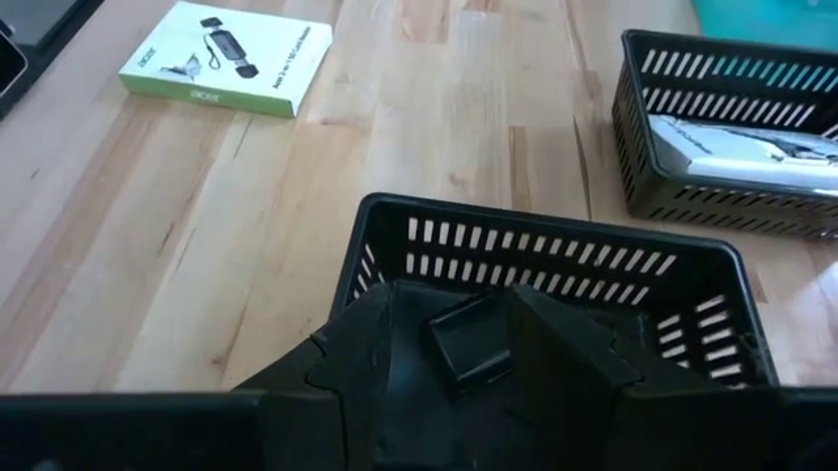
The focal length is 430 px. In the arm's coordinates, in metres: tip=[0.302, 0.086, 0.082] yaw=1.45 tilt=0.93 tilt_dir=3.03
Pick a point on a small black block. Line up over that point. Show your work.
Small black block: at (468, 348)
Going straight down, the gripper lands at: (448, 381)
Error right in the image ≈ 0.009 m
Error up in the image ≈ 0.012 m
Image right, in the arm's axes = (cos(yaw), sin(yaw)) = (cos(1.45), sin(1.45)) = (0.121, 0.993)
Image up, in the arm's axes = (-sin(yaw), cos(yaw)) = (-0.993, 0.121)
Move = error right * image right + error up * image up = 0.009 * (0.121, 0.993) + 0.012 * (-0.993, 0.121) = (-0.011, 0.010) m
New position = tip + move = (0.302, 0.086) + (-0.011, 0.010) = (0.291, 0.096) m
Distance to move = sqrt((-0.011)^2 + 0.010^2) = 0.015 m
Lined up before moving (within 0.02 m)? 0.015 < 0.02, so yes
